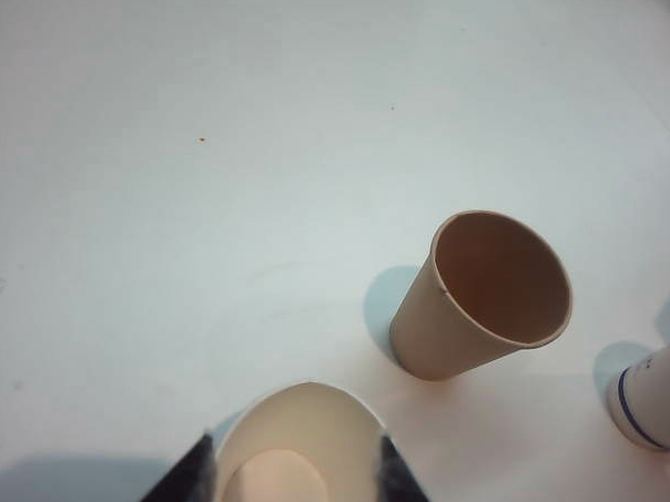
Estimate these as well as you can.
**Question:** Project the fingertip-to-cup at (488, 296) vector onto the approach axis: how long is it?
**Answer:** 18.8 cm

**Question:** Give the lateral move that would center the gripper on the cup at (488, 296).
**Answer:** Right 9.4 cm

